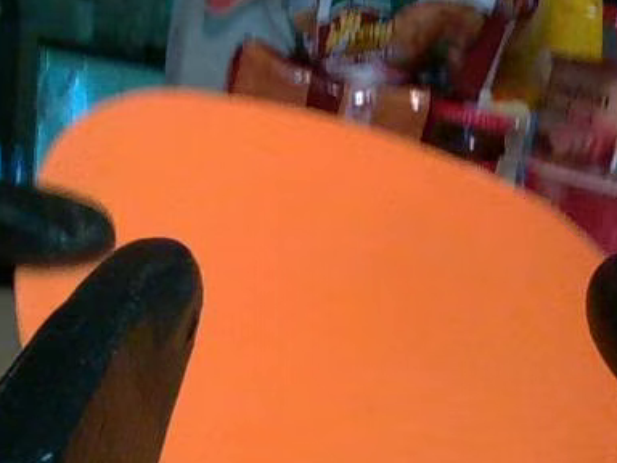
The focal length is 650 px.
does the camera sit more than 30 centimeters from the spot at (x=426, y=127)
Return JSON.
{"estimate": true}

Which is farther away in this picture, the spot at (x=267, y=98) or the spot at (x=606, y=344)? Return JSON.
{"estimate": "spot at (x=267, y=98)"}

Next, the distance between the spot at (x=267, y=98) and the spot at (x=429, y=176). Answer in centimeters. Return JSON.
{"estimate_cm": 23.8}

